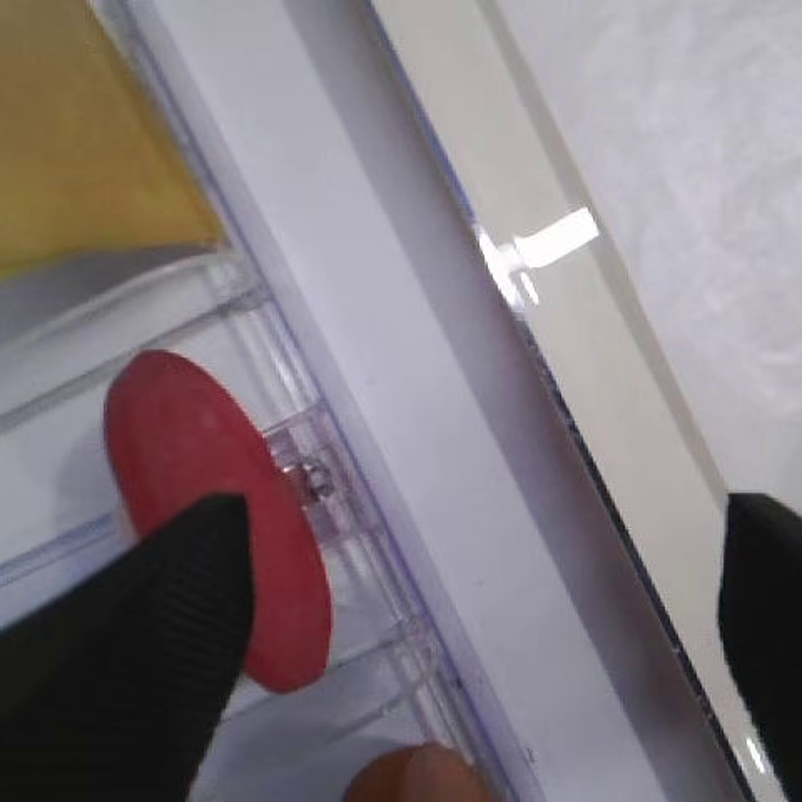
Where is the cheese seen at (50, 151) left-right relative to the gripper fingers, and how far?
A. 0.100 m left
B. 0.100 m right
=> A
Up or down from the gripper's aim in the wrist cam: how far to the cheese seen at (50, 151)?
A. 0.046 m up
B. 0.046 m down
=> A
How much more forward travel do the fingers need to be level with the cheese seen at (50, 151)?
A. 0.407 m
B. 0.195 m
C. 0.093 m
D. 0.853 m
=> C
